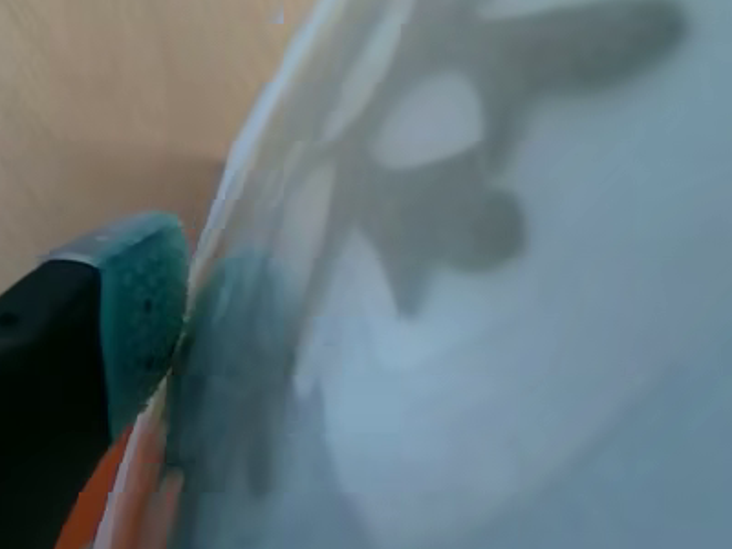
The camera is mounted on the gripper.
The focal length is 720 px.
Looking through the camera, point [123, 68] is about 16.9 cm away.
Comparing how far point [46, 317] and point [75, 48] are from the camera, the farther is point [75, 48].
A string stretched from point [136, 114] to point [238, 48] would measure 3.1 cm.
From where the picture was taken, point [180, 33] is about 17.4 cm away.
The 3D distance between point [123, 68] and point [236, 112] comes to 3.1 cm.
The photo places point [238, 48] at a depth of 17.5 cm.
The depth of point [236, 112] is 16.9 cm.
